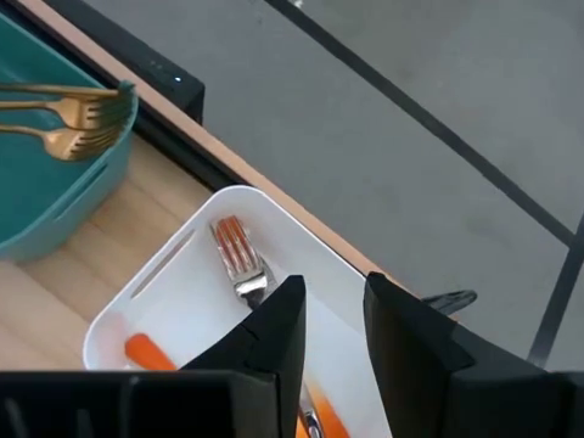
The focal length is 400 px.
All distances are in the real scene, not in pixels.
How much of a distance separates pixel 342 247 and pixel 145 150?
18.1cm

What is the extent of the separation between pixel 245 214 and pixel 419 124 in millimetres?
1361

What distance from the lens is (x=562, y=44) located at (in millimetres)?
1876

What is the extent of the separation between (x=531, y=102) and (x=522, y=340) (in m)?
1.029

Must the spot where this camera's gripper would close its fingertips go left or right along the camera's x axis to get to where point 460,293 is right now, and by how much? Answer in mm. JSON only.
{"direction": "right", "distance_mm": 130}

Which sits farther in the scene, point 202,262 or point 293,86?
point 293,86

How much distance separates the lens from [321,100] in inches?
55.22

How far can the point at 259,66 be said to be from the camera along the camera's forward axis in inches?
54.23

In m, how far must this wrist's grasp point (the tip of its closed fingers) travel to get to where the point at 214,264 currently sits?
0.206

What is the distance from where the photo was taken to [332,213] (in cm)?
127.4

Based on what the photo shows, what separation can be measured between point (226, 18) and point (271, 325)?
1.535 metres

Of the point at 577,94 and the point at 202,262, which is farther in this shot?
the point at 577,94

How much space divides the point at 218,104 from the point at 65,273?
109.4cm

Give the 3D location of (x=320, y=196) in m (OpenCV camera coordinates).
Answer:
(0.094, -0.073, 1.283)

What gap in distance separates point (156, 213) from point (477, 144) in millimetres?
1510

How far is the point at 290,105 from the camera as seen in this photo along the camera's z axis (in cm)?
136.1

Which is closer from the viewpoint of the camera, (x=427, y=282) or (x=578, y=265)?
(x=427, y=282)

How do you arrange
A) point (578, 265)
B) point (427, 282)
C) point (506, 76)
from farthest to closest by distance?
point (506, 76), point (578, 265), point (427, 282)

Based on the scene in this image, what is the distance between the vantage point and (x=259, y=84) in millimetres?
1355

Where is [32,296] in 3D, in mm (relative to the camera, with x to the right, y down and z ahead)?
(-178, 53, 272)

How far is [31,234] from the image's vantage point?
0.223 meters

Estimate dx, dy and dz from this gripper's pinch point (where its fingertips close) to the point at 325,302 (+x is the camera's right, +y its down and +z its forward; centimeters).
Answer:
(1.3, 4.6, 20.0)

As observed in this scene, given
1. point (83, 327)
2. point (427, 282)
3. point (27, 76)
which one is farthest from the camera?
point (427, 282)

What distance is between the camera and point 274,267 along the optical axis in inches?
12.28

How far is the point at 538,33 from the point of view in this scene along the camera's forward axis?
6.075 ft

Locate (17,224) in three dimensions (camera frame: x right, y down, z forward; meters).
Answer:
(-0.192, 0.004, 0.278)

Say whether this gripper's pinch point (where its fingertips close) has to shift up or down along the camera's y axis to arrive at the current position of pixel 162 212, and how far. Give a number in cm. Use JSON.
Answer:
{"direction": "up", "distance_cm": 2.4}
